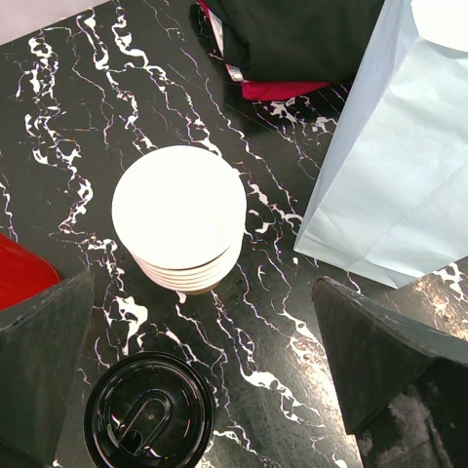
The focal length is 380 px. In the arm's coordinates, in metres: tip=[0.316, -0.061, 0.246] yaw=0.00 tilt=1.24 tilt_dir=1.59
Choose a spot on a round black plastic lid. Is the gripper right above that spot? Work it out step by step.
Round black plastic lid: pixel (148, 413)
Going straight down, the gripper lands at: (218, 347)
Error right in the image ≈ -0.049 m
Error up in the image ≈ -0.056 m
Image right, in the arm's axes = (cos(yaw), sin(yaw)) = (cos(0.00), sin(0.00)) = (1.000, 0.000)
Image up, in the arm's axes = (-sin(yaw), cos(yaw)) = (0.000, 1.000)
Move = error right × image right + error up × image up = -0.049 × (1.000, 0.000) + (-0.056) × (0.000, 1.000) = (-0.049, -0.056) m
Target = tip + move = (0.316, -0.061) + (-0.049, -0.056) = (0.267, -0.117) m
Distance to move = √((-0.049)² + (-0.056)²) = 0.074 m
Lined up (within 0.02 m)? 0.074 ≥ 0.02, so no
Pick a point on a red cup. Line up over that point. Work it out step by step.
Red cup: pixel (4, 273)
Going straight down, the gripper lands at: (218, 347)
Error right in the image ≈ -0.157 m
Error up in the image ≈ 0.040 m
Image right, in the arm's axes = (cos(yaw), sin(yaw)) = (cos(0.00), sin(0.00)) = (1.000, 0.000)
Image up, in the arm's axes = (-sin(yaw), cos(yaw)) = (0.000, 1.000)
Move = error right × image right + error up × image up = -0.157 × (1.000, 0.000) + 0.040 × (0.000, 1.000) = (-0.157, 0.040) m
Target = tip + move = (0.316, -0.061) + (-0.157, 0.040) = (0.159, -0.021) m
Distance to move = √((-0.157)² + 0.040²) = 0.162 m
Lined up already (within 0.02 m)? 0.162 ≥ 0.02, so no
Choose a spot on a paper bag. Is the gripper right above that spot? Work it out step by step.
Paper bag: pixel (417, 187)
Going straight down, the gripper lands at: (218, 347)
Error right in the image ≈ 0.124 m
Error up in the image ≈ 0.077 m
Image right, in the arm's axes = (cos(yaw), sin(yaw)) = (cos(0.00), sin(0.00)) = (1.000, 0.000)
Image up, in the arm's axes = (-sin(yaw), cos(yaw)) = (0.000, 1.000)
Move = error right × image right + error up × image up = 0.124 × (1.000, 0.000) + 0.077 × (0.000, 1.000) = (0.124, 0.077) m
Target = tip + move = (0.316, -0.061) + (0.124, 0.077) = (0.440, 0.016) m
Distance to move = √(0.124² + 0.077²) = 0.146 m
Lined up (within 0.02 m)? 0.146 ≥ 0.02, so no
